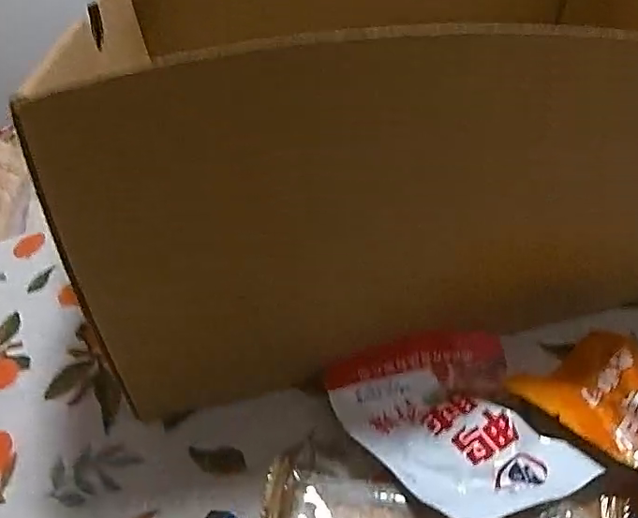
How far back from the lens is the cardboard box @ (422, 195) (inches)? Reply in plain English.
About 6.4 inches.
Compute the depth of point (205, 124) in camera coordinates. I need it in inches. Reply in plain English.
Maybe 5.3 inches.
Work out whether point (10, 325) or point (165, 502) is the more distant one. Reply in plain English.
Point (10, 325) is farther.
